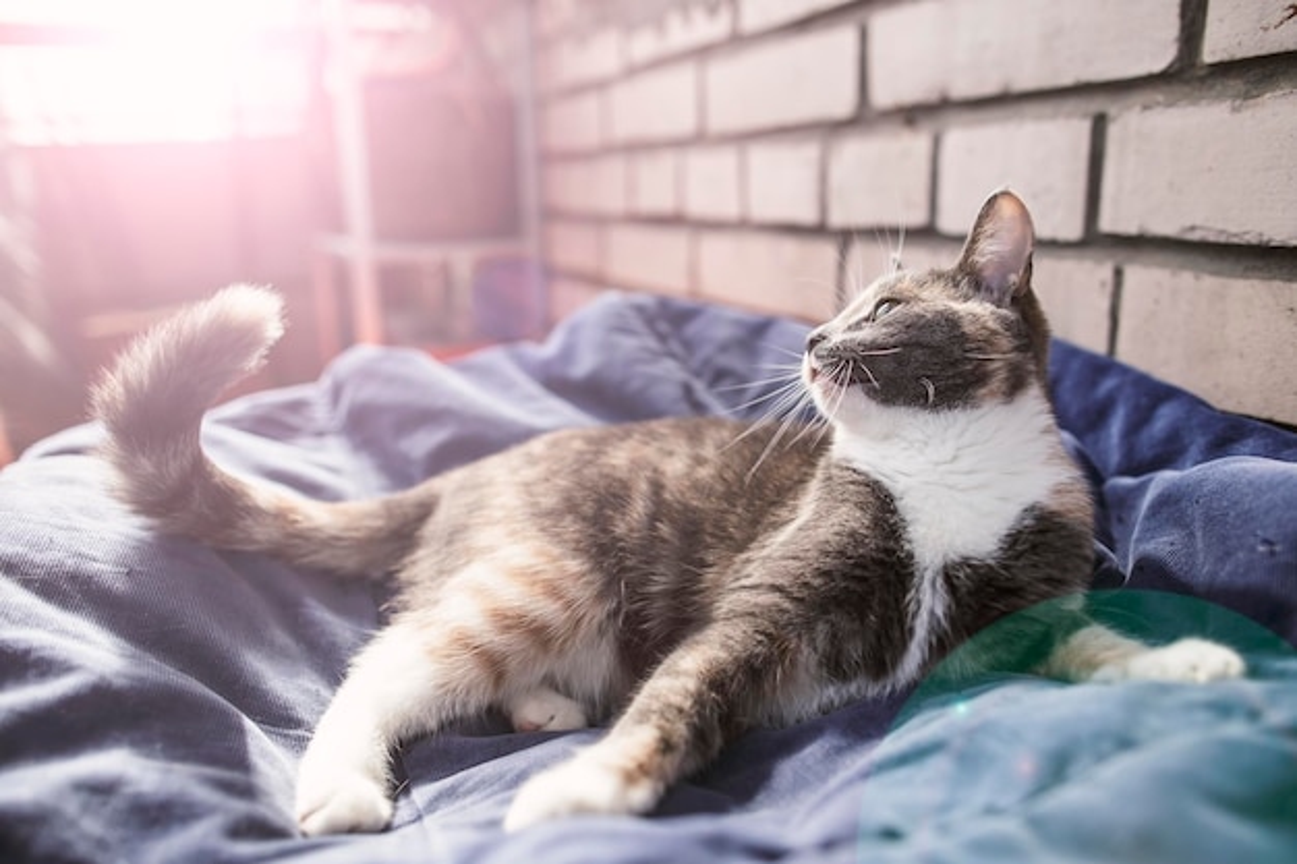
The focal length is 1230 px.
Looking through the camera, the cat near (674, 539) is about 0.705 metres away.
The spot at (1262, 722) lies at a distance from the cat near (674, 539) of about 0.326 metres.
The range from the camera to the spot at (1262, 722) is 0.469 metres.
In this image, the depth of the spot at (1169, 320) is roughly 0.730 metres.
